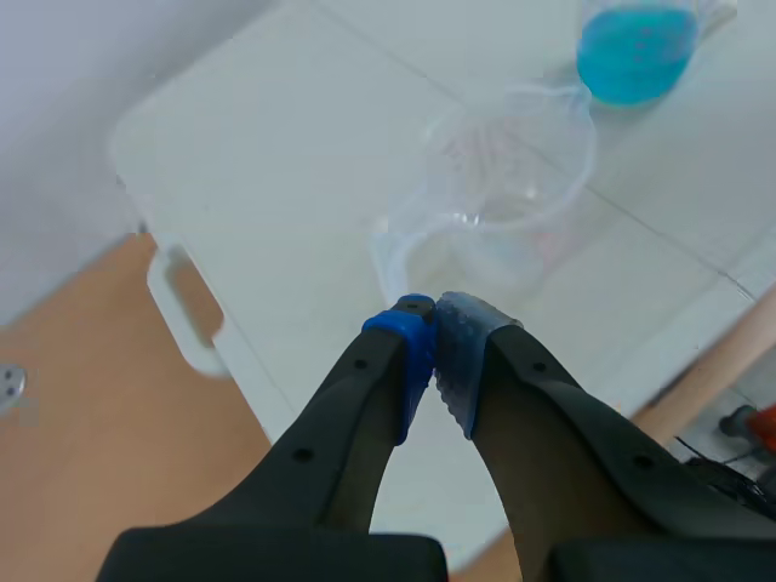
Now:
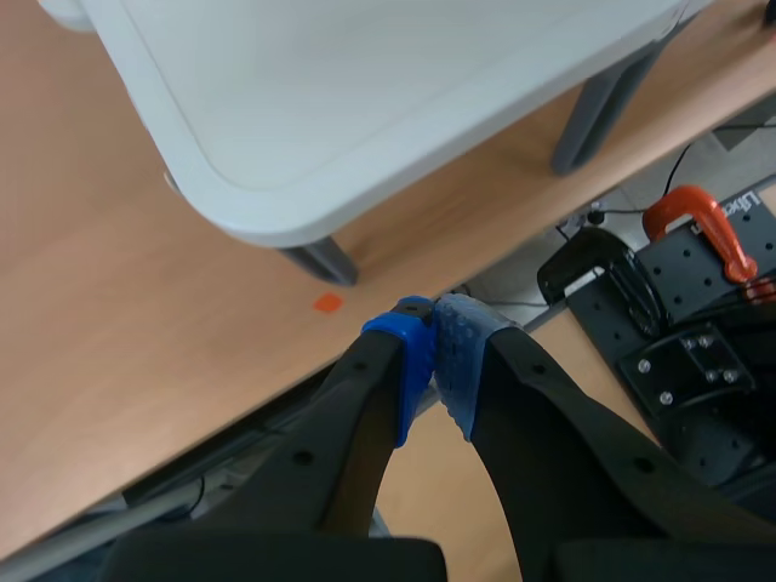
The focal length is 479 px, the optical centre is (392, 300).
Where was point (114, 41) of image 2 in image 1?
[260, 404]
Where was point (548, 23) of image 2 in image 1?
[638, 341]
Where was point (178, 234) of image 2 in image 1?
hidden
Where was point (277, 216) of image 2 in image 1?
hidden
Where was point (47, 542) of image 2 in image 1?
out of view
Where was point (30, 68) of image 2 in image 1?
[147, 364]
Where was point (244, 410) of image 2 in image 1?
out of view
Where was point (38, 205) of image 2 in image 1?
[150, 492]
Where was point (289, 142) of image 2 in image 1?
[426, 484]
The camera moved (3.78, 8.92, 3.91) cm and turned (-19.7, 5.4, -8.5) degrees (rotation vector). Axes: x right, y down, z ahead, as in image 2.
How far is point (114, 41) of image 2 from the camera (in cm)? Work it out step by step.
In image 1: (260, 404)
Lens distortion: small
With the camera's turn undone = (260, 404) rotated by (19.7, -5.4, 8.5) degrees = (209, 214)
Disparity in y = 214 - 41 = 173 px
Pixels from centre = 214 - 300 = -86 px
Depth = (focal length · move down - pixels from centre · move ahead) / disparity = (479 · 8.92 - (-86) · 3.91) / 173 = (4272.68 - (-336.26)) / 173 = 4608.94 / 173 = 26.6 cm
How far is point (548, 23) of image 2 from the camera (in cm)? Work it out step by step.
In image 1: (638, 341)
Lens distortion: small
With the camera's turn undone = (638, 341) rotated by (19.7, -5.4, 8.5) degrees = (591, 208)
Disparity in y = 208 - 23 = 185 px
Pixels from centre = 208 - 300 = -92 px
Depth = (focal length · move down - pixels from centre · move ahead) / disparity = (479 · 8.92 - (-92) · 3.91) / 185 = (4272.68 - (-359.72)) / 185 = 4632.4 / 185 = 25.0 cm
